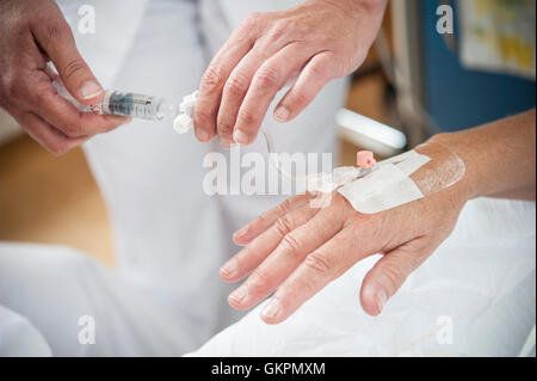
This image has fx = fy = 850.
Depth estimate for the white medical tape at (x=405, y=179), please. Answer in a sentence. I'd say 57.1 cm.
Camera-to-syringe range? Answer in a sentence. I'd estimate 56.1 cm.
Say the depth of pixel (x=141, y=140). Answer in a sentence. It's 69.7 cm away.
